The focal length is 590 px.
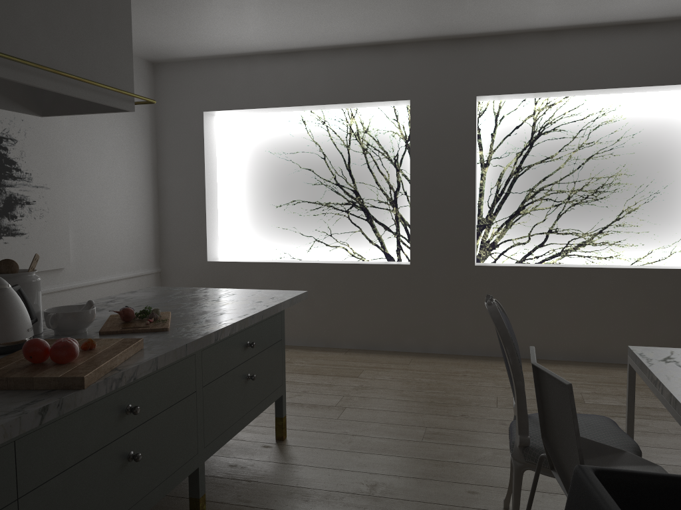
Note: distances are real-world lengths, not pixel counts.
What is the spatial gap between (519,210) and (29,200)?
353cm

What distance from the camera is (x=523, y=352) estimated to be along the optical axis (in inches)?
174

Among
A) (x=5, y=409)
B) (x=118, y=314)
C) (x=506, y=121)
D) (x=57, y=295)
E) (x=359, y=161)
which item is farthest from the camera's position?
(x=359, y=161)

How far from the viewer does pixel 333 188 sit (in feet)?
16.8

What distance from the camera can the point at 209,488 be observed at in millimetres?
2388

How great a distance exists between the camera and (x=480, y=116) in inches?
187

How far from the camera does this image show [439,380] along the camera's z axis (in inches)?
151

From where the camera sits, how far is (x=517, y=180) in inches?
186

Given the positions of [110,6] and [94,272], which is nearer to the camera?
[110,6]

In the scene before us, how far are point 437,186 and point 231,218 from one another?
6.45 ft

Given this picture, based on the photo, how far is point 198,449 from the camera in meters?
2.05

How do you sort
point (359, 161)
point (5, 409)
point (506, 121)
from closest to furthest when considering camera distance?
point (5, 409), point (506, 121), point (359, 161)

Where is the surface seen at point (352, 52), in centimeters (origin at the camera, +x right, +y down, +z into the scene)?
(9, -157, 457)

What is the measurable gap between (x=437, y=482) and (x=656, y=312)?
2.57 metres

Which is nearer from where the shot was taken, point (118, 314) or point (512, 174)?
point (118, 314)

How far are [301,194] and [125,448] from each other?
3.72 m

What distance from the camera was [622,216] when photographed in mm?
4533

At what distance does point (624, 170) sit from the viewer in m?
4.51

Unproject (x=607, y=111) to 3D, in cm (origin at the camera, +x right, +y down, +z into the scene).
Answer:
(204, -109, 451)

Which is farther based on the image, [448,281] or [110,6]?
[448,281]

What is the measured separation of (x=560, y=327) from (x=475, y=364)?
27.6 inches

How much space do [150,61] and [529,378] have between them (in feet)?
12.8

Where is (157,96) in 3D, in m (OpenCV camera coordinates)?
(-1.56, -1.35, 5.04)
